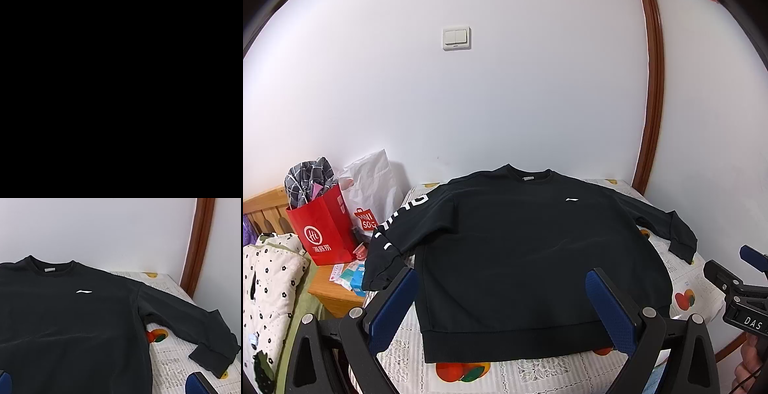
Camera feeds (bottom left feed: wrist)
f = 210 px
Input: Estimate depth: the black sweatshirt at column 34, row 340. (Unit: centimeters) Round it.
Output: 39 centimeters
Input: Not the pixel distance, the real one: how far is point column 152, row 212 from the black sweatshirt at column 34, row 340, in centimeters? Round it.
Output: 58 centimeters
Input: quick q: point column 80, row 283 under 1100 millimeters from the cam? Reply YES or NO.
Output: YES
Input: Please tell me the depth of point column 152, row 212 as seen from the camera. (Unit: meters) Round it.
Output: 0.71 meters
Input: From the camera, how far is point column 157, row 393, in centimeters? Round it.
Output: 35 centimeters
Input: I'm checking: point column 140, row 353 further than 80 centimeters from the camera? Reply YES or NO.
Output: NO
